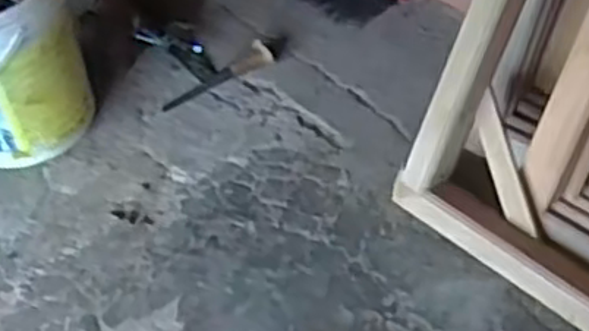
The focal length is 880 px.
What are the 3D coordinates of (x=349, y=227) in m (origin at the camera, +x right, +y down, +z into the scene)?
(0.101, 0.113, 1.606)

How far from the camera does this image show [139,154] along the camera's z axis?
1755 millimetres

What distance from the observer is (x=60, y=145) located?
1.766 metres

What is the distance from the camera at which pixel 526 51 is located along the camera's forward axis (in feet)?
5.327

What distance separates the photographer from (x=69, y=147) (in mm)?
1787

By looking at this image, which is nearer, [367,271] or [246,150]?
[367,271]

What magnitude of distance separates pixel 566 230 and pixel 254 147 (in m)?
0.637

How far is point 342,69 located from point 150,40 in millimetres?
404

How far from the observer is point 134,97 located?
185.2cm

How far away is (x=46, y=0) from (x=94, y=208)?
0.390 meters

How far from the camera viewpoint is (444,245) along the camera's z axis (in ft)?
5.105

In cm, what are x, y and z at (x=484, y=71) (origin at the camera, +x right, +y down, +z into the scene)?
(32.0, -16.0, 146.2)

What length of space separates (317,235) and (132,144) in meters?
0.422

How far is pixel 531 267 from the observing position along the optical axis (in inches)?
57.79

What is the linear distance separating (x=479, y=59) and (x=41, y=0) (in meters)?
0.725

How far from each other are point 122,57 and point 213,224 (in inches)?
18.71

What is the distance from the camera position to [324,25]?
6.454 feet

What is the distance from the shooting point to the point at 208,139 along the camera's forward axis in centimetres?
178.3

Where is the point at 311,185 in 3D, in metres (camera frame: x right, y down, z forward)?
(0.034, 0.037, 1.680)
